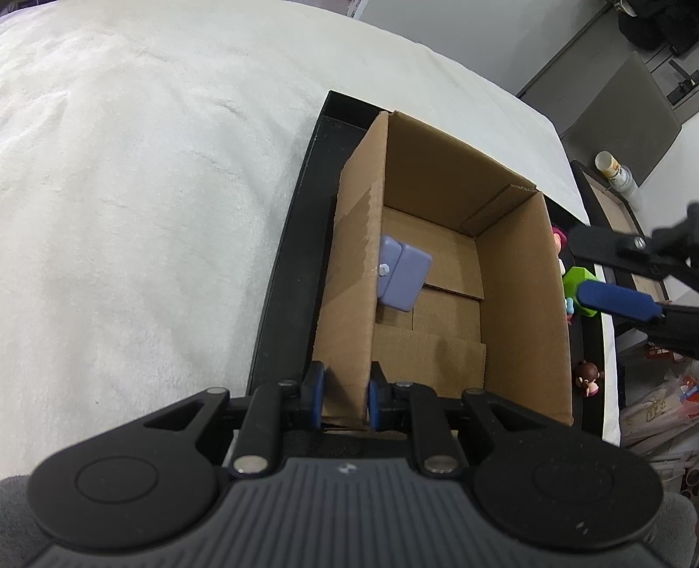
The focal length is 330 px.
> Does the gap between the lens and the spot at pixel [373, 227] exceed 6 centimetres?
yep
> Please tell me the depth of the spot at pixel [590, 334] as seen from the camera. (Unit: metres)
0.317 metres
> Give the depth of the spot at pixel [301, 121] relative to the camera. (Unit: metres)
0.274 metres
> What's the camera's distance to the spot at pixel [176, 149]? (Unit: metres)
0.218 metres
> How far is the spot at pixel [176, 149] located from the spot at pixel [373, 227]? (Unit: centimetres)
18.6 centimetres
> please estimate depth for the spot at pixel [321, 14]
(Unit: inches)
14.9 inches
